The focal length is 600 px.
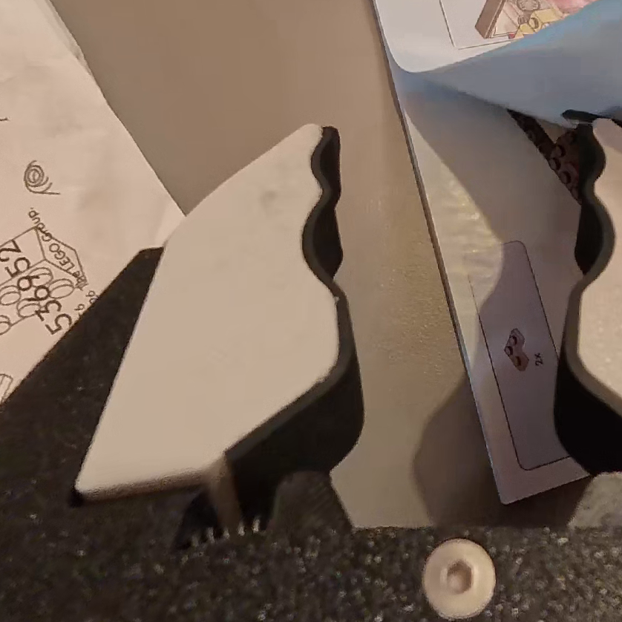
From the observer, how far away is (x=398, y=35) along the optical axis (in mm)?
160

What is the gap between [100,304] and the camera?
92mm

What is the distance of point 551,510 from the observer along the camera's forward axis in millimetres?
151

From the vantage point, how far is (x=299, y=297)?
86 millimetres

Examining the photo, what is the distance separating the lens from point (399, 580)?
56 mm

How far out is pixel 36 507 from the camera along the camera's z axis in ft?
0.239
